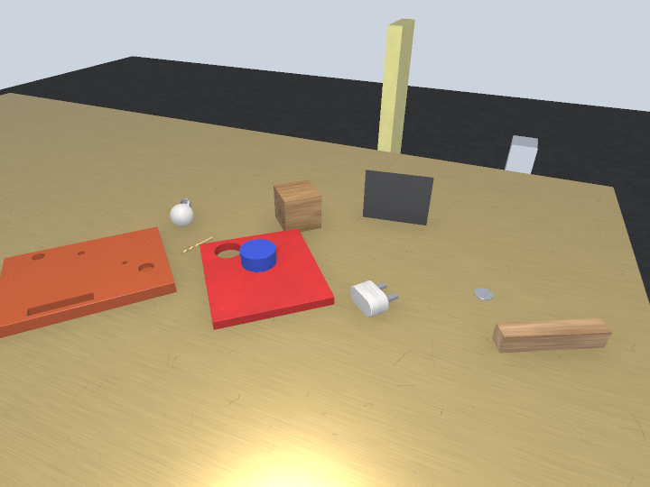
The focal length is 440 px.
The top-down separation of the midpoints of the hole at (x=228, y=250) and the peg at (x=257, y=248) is 4.9 cm.
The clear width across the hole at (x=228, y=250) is 3.5 cm.
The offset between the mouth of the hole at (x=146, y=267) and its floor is 0.6 cm.
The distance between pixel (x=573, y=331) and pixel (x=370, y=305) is 20.5 cm.
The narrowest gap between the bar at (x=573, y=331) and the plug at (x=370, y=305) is 10.6 cm.
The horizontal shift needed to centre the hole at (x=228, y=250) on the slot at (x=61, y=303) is 19.6 cm.
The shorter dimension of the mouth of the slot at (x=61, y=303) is 1.3 cm.
